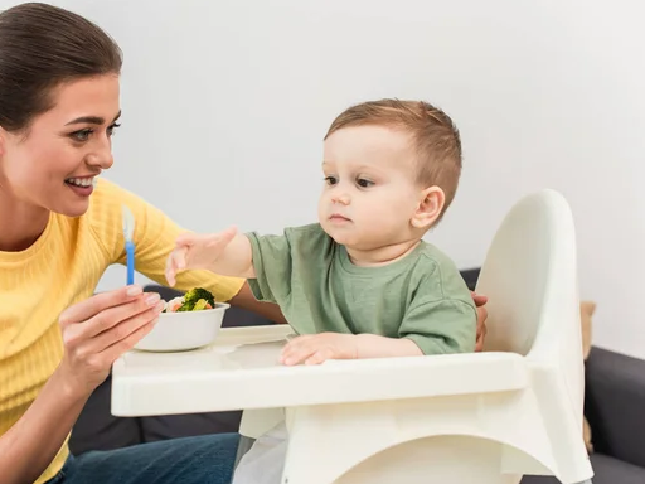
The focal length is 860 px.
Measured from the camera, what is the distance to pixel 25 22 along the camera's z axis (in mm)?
1168

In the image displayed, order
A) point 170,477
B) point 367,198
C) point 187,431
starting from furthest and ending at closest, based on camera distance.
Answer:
point 187,431
point 170,477
point 367,198

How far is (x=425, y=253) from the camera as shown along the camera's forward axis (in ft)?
3.34

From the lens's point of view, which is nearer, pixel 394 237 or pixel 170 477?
pixel 394 237

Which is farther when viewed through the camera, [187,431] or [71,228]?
[187,431]

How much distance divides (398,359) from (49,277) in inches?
27.1

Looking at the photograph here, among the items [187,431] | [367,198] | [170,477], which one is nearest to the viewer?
[367,198]

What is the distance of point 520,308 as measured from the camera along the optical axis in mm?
1050

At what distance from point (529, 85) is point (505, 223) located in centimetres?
138

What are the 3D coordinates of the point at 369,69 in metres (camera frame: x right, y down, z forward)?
(0.13, -0.47, 2.35)

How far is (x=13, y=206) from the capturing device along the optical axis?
1.24 meters

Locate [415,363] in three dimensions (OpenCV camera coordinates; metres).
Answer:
(0.09, 0.11, 0.80)

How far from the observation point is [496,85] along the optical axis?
2432mm

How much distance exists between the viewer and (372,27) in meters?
2.34

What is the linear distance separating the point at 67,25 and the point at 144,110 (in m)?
1.03

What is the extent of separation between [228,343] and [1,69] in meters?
0.49

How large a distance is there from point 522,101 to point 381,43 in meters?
0.43

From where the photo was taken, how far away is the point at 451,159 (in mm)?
1081

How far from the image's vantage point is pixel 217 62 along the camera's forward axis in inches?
88.3

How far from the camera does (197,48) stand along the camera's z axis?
7.30ft

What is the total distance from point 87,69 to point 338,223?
17.1 inches

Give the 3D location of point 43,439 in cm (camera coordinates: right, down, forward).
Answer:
(-35, 25, 107)

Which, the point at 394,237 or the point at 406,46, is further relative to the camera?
the point at 406,46
